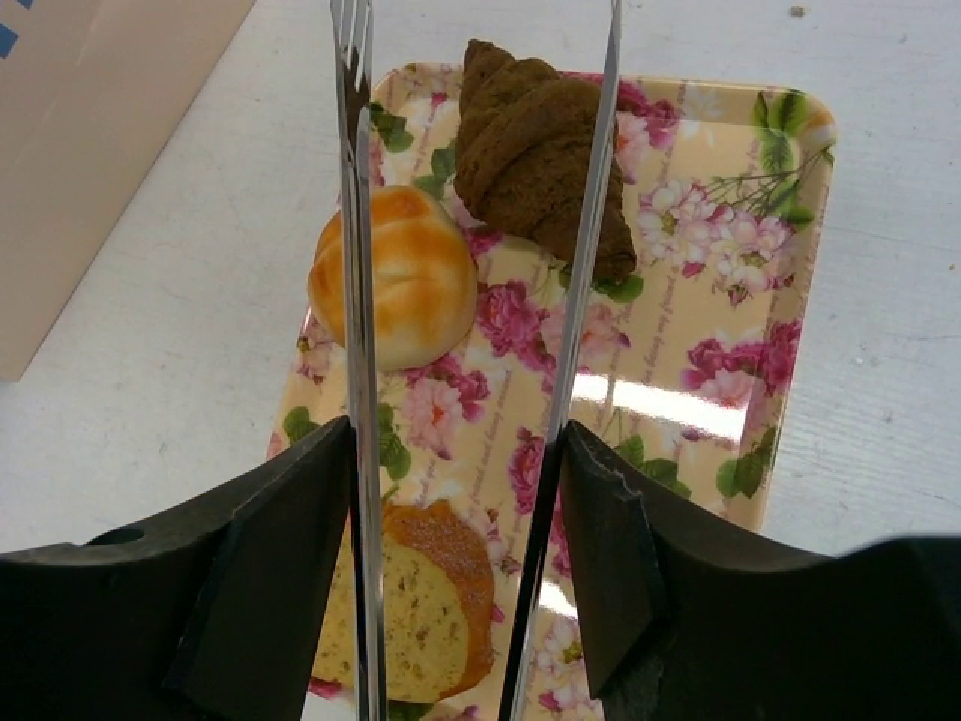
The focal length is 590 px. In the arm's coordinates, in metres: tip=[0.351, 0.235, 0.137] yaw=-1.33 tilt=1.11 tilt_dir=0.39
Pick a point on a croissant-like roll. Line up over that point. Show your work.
Croissant-like roll: pixel (526, 134)
Going straight down, the gripper lands at: (541, 458)
Error right in the picture ≈ 0.008 m (measured parallel to the ground, though from here the point appears left of the landing spot)
Error up in the picture ≈ 0.120 m
Picture right, in the arm's axes = (cos(yaw), sin(yaw)) = (cos(-1.33), sin(-1.33)) = (0.238, -0.971)
Picture up, in the arm's axes = (-sin(yaw), cos(yaw)) = (0.971, 0.238)
Move = error right · picture right + error up · picture up = 0.008 · (0.238, -0.971) + 0.120 · (0.971, 0.238) = (0.118, 0.021) m
Goal = tip + move = (0.351, 0.235) + (0.118, 0.021) = (0.469, 0.256) m
Distance to move = √(0.118² + 0.021²) = 0.120 m
Lined up before moving (within 0.02 m)? 0.120 ≥ 0.02, so no
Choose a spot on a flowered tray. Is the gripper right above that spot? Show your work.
Flowered tray: pixel (688, 346)
Going straight down, the gripper lands at: (541, 458)
Error right in the picture ≈ 0.064 m
Error up in the picture ≈ 0.046 m
Picture right, in the arm's axes = (cos(yaw), sin(yaw)) = (cos(-1.33), sin(-1.33)) = (0.238, -0.971)
Picture up, in the arm's axes = (-sin(yaw), cos(yaw)) = (0.971, 0.238)
Move = error right · picture right + error up · picture up = 0.064 · (0.238, -0.971) + 0.046 · (0.971, 0.238) = (0.060, -0.051) m
Goal = tip + move = (0.351, 0.235) + (0.060, -0.051) = (0.411, 0.184) m
Distance to move = √(0.060² + (-0.051)²) = 0.079 m
Lined up (within 0.02 m)? 0.079 ≥ 0.02, so no
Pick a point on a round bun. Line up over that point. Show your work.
Round bun: pixel (425, 271)
Going straight down, the gripper lands at: (541, 458)
Error right in the picture ≈ -0.036 m
Error up in the picture ≈ 0.072 m
Picture right, in the arm's axes = (cos(yaw), sin(yaw)) = (cos(-1.33), sin(-1.33)) = (0.238, -0.971)
Picture up, in the arm's axes = (-sin(yaw), cos(yaw)) = (0.971, 0.238)
Move = error right · picture right + error up · picture up = -0.036 · (0.238, -0.971) + 0.072 · (0.971, 0.238) = (0.061, 0.052) m
Goal = tip + move = (0.351, 0.235) + (0.061, 0.052) = (0.412, 0.287) m
Distance to move = √(0.061² + 0.052²) = 0.080 m
Lined up before moving (within 0.02 m)? 0.080 ≥ 0.02, so no
